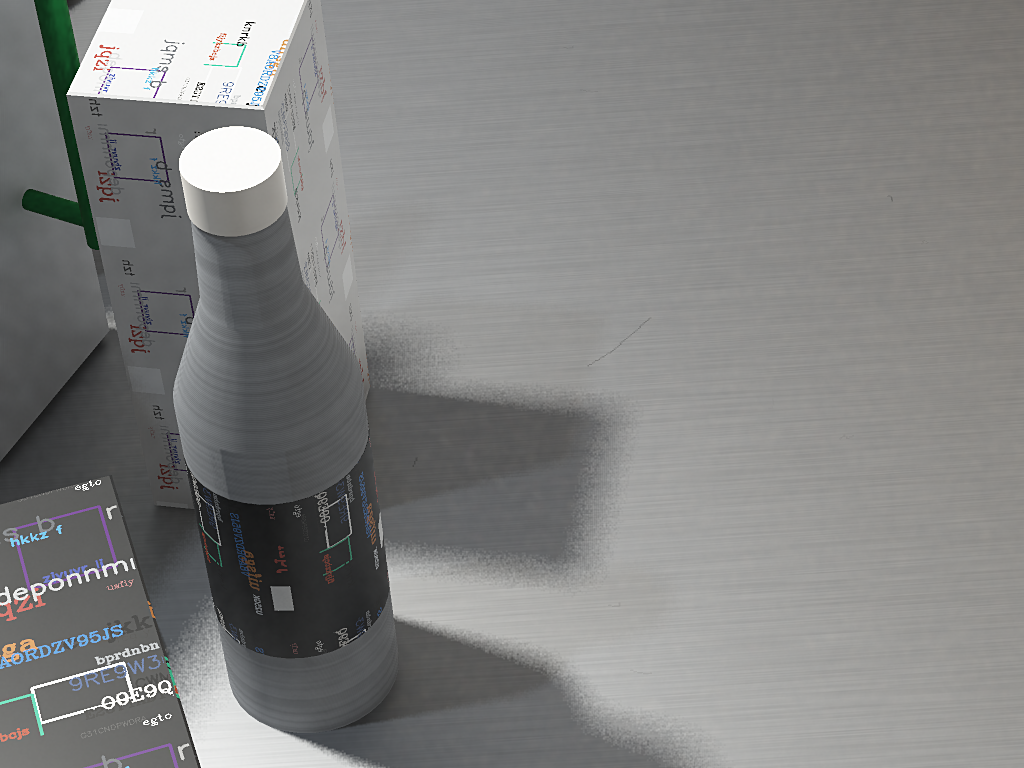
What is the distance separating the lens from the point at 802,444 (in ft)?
3.387

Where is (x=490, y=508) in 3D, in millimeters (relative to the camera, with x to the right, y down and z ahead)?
(-8, 46, 1018)

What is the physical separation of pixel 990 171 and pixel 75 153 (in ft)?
1.272

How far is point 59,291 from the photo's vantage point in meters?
1.051

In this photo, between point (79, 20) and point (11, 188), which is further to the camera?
point (79, 20)

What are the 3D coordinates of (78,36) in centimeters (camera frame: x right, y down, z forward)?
(-19.4, -15.6, 123.9)

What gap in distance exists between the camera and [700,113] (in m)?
1.175

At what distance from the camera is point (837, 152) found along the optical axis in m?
1.152

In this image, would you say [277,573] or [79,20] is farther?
[79,20]

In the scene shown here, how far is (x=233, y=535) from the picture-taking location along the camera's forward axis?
0.882 meters

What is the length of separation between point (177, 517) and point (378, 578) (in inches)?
5.14

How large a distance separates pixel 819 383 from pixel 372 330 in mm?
177

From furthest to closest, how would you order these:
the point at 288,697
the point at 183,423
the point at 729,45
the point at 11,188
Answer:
1. the point at 729,45
2. the point at 11,188
3. the point at 288,697
4. the point at 183,423

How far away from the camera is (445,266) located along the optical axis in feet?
3.657

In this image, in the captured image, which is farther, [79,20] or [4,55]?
[79,20]

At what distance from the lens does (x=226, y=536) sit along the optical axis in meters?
0.885

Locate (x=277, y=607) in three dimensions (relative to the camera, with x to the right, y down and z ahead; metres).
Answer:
(-0.077, 0.073, 0.902)

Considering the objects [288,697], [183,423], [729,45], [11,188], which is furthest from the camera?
[729,45]

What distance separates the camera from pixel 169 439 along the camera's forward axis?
3.282 ft

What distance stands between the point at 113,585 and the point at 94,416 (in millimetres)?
288

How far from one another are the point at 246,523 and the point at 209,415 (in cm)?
4.3

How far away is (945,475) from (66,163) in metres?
0.346

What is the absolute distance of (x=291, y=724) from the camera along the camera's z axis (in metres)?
0.945
